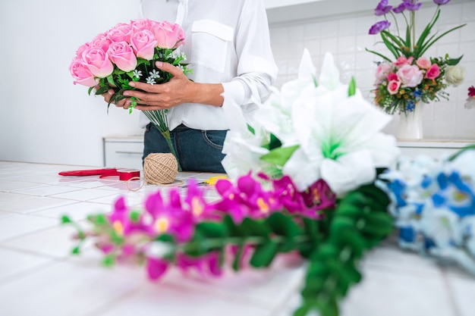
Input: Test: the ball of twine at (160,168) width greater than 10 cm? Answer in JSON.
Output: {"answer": false}
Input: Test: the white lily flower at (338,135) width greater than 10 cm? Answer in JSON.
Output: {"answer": true}
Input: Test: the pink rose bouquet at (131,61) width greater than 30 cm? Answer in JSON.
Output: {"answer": false}
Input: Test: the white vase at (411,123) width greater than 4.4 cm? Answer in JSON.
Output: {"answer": true}
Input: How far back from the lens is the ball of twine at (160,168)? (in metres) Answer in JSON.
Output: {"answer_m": 1.065}
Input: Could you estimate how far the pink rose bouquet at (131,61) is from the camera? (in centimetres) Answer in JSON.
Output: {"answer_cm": 108.1}
